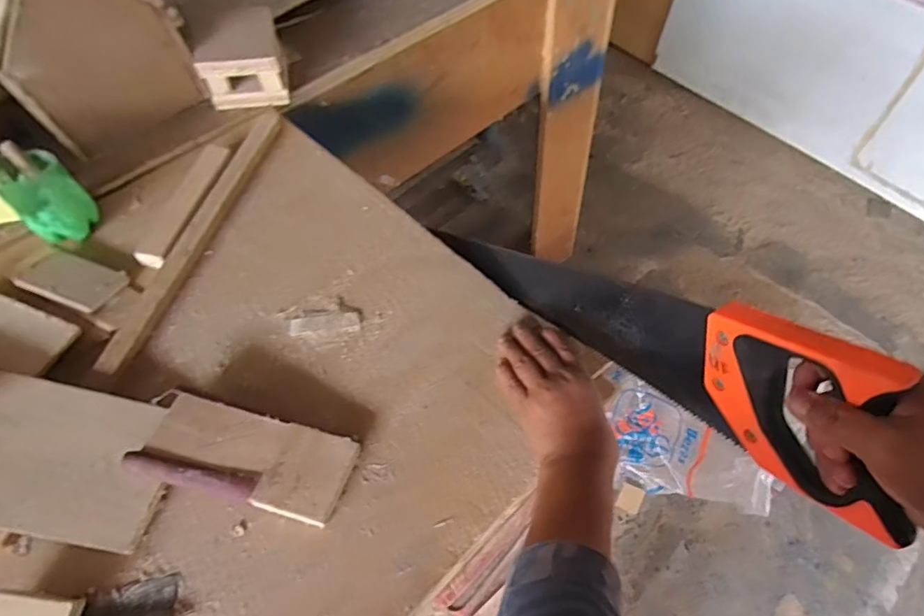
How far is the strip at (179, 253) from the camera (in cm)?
54.7
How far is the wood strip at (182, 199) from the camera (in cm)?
55.4
